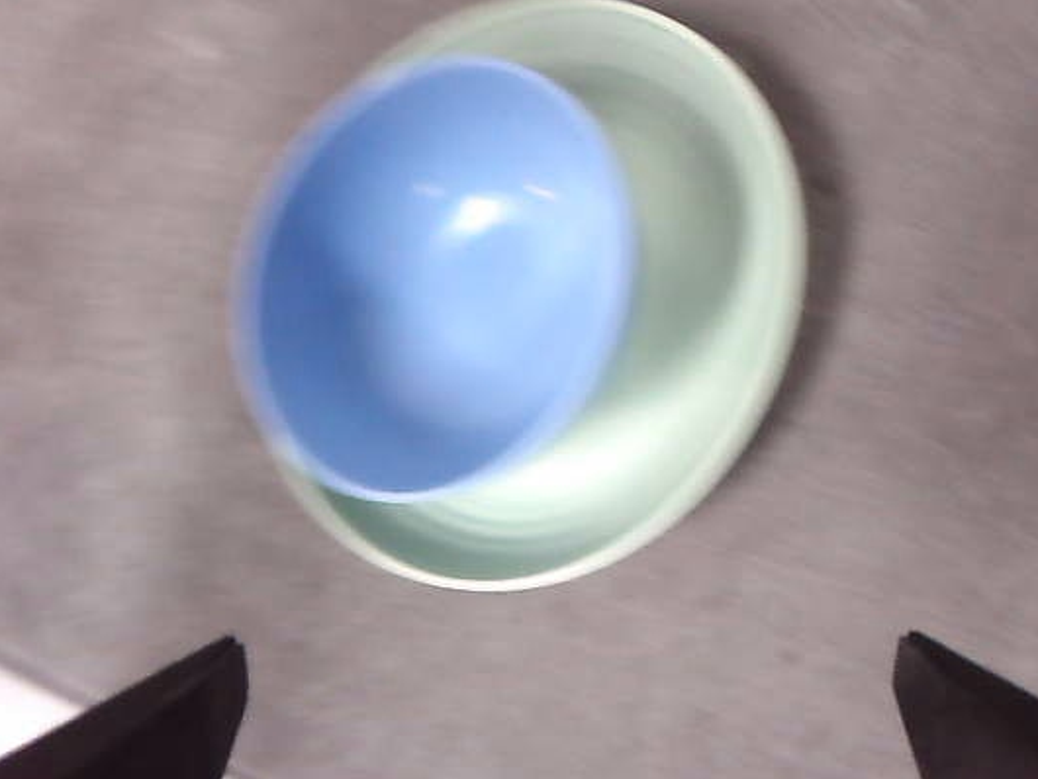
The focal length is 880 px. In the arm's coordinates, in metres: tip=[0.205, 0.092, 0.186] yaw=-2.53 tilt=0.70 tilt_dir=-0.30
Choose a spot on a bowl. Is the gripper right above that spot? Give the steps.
Bowl: at (435, 280)
Going straight down, the gripper lands at: (817, 631)
Gap right in the image ≈ -0.130 m
Gap up in the image ≈ 0.124 m
Image right, in the arm's axes = (cos(yaw), sin(yaw)) = (cos(-2.53), sin(-2.53)) = (-0.819, -0.574)
Image up, in the arm's axes = (-sin(yaw), cos(yaw)) = (0.574, -0.819)
Move = gap right × image right + gap up × image up = -0.130 × (-0.819, -0.574) + 0.124 × (0.574, -0.819) = (0.178, -0.027) m
New position = tip + move = (0.205, 0.092) + (0.178, -0.027) = (0.383, 0.065) m
Distance to move = √(0.178² + (-0.027)²) = 0.180 m
Lined up (within 0.02 m)? 0.180 ≥ 0.02, so no
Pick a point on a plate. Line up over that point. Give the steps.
Plate: at (713, 280)
Going straight down, the gripper lands at: (817, 631)
Gap right in the image ≈ -0.028 m
Gap up in the image ≈ 0.112 m
Image right, in the arm's axes = (cos(yaw), sin(yaw)) = (cos(-2.53), sin(-2.53)) = (-0.819, -0.574)
Image up, in the arm's axes = (-sin(yaw), cos(yaw)) = (0.574, -0.819)
Move = gap right × image right + gap up × image up = -0.028 × (-0.819, -0.574) + 0.112 × (0.574, -0.819) = (0.087, -0.076) m
New position = tip + move = (0.205, 0.092) + (0.087, -0.076) = (0.292, 0.016) m
Distance to move = √(0.087² + (-0.076)²) = 0.116 m
Lined up before the move (within 0.02 m)? 0.116 ≥ 0.02, so no
